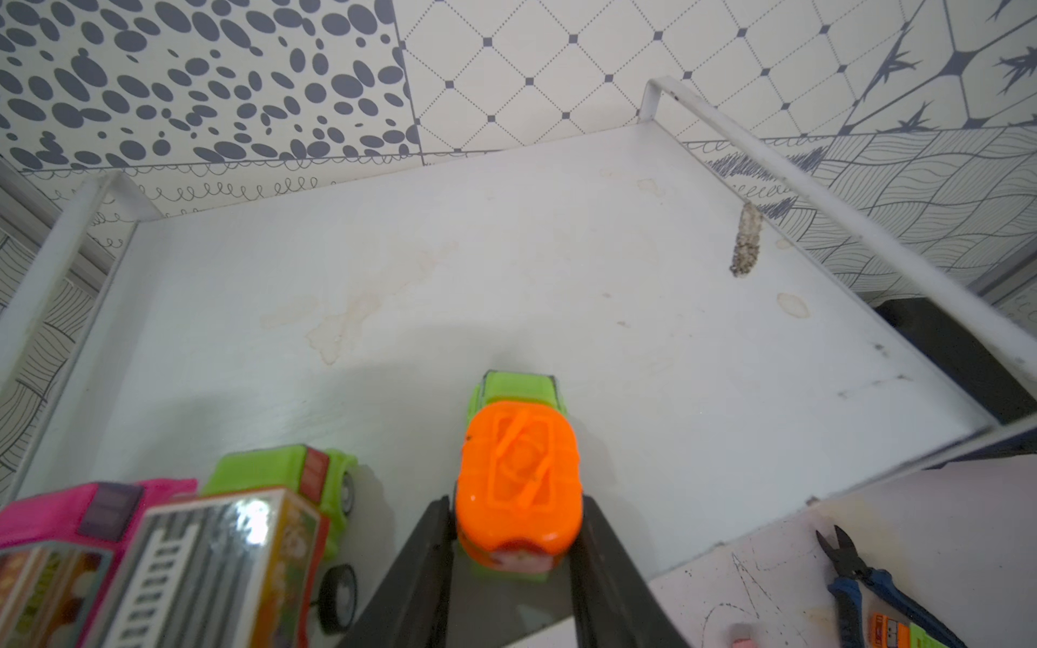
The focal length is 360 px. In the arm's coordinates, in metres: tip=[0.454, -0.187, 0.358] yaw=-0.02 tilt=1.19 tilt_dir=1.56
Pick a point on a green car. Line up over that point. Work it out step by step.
Green car: at (303, 471)
Going straight down, the gripper lands at: (511, 520)
Error right in the image ≈ -0.047 m
Error up in the image ≈ 0.004 m
Image right, in the arm's axes = (cos(yaw), sin(yaw)) = (cos(-0.02), sin(-0.02)) = (1.000, -0.020)
Image up, in the arm's axes = (-sin(yaw), cos(yaw)) = (0.020, 1.000)
Move = error right × image right + error up × image up = -0.047 × (1.000, -0.020) + 0.004 × (0.020, 1.000) = (-0.047, 0.005) m
Target = tip + move = (0.454, -0.187) + (-0.047, 0.005) = (0.407, -0.182) m
Length of the move = √((-0.047)² + 0.005²) = 0.047 m
Lined up already (within 0.02 m)? 0.047 ≥ 0.02, so no
